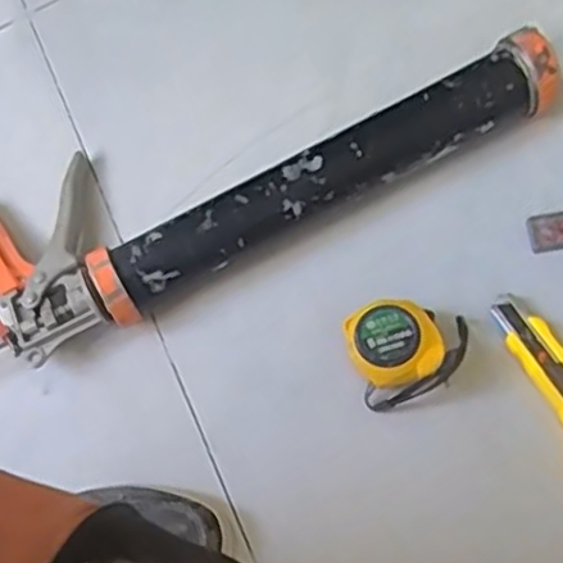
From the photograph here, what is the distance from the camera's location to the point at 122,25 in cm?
78.1

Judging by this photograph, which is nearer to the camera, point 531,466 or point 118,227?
point 531,466

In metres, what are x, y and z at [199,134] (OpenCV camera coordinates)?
(-0.071, -0.124, 0.706)

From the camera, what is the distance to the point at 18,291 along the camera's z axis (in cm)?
63.9

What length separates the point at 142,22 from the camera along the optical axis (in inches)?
30.65

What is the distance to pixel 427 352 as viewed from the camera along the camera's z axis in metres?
0.570

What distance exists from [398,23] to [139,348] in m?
0.353

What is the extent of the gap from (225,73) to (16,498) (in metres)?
0.497

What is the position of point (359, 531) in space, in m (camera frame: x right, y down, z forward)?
(0.057, 0.180, 0.576)

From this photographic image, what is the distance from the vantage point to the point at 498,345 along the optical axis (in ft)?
1.963

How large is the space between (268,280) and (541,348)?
0.208 metres

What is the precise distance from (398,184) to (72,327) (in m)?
0.272

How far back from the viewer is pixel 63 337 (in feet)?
2.010

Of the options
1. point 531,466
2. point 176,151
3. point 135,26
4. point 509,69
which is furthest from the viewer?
point 135,26

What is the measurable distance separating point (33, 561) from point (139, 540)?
0.142 feet

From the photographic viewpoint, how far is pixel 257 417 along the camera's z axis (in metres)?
0.614

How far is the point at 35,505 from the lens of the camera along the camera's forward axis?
312mm

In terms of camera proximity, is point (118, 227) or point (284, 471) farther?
point (118, 227)

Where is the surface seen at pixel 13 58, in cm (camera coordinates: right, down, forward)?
(-25.7, -21.2, 78.8)

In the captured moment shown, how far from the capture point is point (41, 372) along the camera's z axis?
0.634m

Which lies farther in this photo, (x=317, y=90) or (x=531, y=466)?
(x=317, y=90)

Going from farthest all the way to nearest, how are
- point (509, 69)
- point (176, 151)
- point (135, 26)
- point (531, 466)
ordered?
point (135, 26) > point (176, 151) > point (509, 69) > point (531, 466)

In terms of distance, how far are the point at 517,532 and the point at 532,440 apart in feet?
0.212
